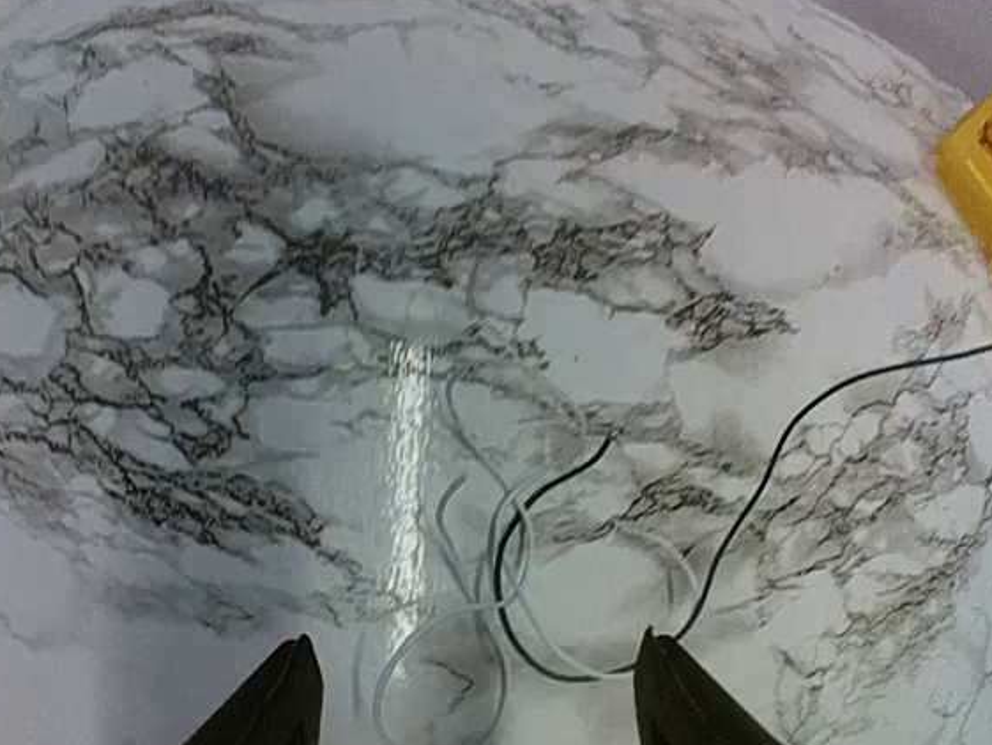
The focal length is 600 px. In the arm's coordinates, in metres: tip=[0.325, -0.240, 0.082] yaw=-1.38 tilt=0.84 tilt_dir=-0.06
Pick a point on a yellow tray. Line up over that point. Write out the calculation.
Yellow tray: pixel (978, 179)
Going straight down, the gripper lands at: (413, 636)
Gap right in the image ≈ 0.369 m
Gap up in the image ≈ 0.232 m
Image right, in the arm's axes = (cos(yaw), sin(yaw)) = (cos(-1.38), sin(-1.38)) = (0.190, -0.982)
Image up, in the arm's axes = (-sin(yaw), cos(yaw)) = (0.982, 0.190)
Move = gap right × image right + gap up × image up = 0.369 × (0.190, -0.982) + 0.232 × (0.982, 0.190) = (0.298, -0.318) m
Goal = tip + move = (0.325, -0.240) + (0.298, -0.318) = (0.623, -0.558) m
Distance to move = √(0.298² + (-0.318)²) = 0.436 m
Lined up to begin with (within 0.02 m)? 0.436 ≥ 0.02, so no
